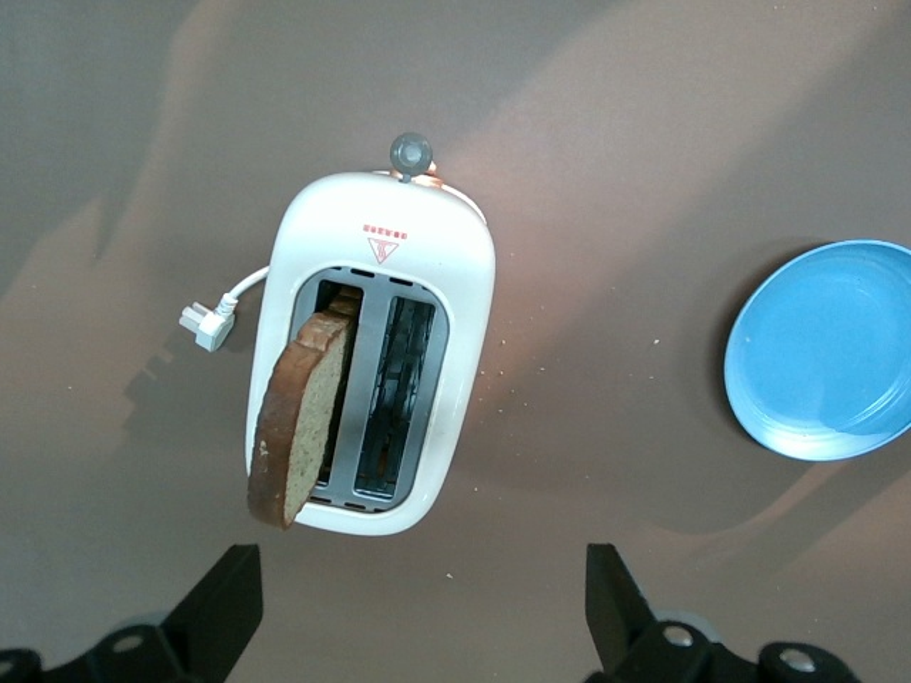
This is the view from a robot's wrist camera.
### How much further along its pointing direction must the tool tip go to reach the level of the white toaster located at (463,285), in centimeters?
15.0

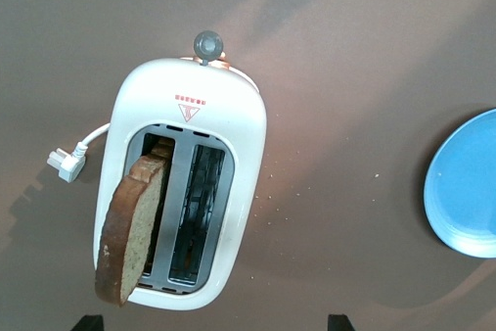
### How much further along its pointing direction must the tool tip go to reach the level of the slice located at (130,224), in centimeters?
9.1

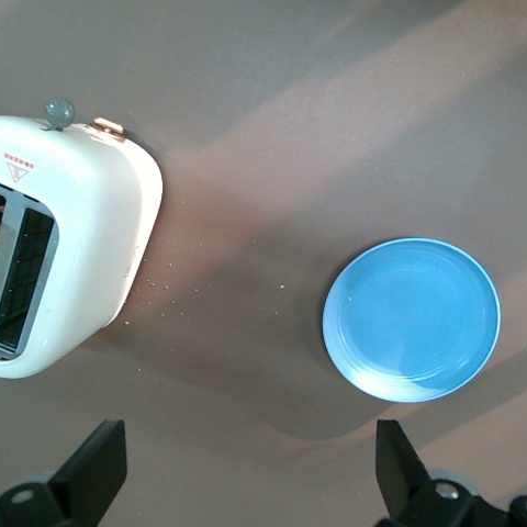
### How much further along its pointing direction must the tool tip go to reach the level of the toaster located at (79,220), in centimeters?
17.8

